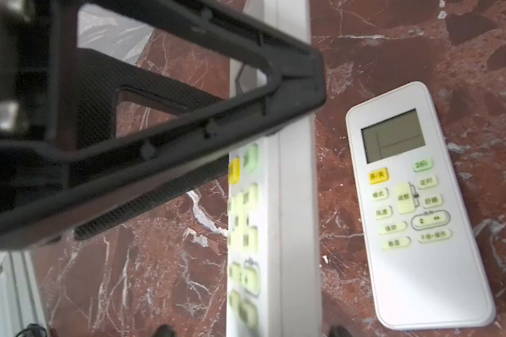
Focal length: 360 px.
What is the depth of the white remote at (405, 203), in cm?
19.5
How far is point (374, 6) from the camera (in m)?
0.296
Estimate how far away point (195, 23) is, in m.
0.089
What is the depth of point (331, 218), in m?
0.250
